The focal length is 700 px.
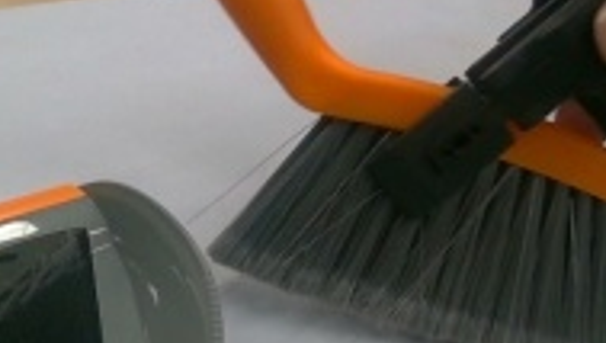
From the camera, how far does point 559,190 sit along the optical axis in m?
0.21

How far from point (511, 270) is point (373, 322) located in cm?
5.1

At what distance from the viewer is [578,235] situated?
8.42 inches

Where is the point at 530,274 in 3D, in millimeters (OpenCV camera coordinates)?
(73, 33, 215)

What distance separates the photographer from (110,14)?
42.1cm

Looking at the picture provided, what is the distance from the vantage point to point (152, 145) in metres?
0.31

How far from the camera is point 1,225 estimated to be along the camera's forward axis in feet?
0.81

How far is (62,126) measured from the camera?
31.3cm

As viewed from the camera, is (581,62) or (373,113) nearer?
(581,62)

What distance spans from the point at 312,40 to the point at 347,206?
51 mm

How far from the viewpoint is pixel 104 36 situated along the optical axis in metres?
0.39

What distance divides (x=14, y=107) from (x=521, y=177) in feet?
0.73

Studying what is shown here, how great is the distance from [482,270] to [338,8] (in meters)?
0.31

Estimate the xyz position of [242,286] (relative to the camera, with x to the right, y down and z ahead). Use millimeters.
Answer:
(-21, 41, 244)

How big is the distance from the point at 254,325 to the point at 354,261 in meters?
0.04

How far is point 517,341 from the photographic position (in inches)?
8.52

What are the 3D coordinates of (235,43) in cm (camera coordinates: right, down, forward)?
(-3.7, -7.2, 41.2)

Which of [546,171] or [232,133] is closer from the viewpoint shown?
[546,171]

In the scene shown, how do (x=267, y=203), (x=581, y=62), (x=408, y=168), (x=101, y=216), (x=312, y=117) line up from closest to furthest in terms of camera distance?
(x=581, y=62)
(x=408, y=168)
(x=267, y=203)
(x=101, y=216)
(x=312, y=117)

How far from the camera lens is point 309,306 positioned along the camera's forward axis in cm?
24.0

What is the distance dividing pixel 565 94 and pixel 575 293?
68 millimetres

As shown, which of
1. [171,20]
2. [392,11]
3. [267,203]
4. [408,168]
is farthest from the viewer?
[392,11]
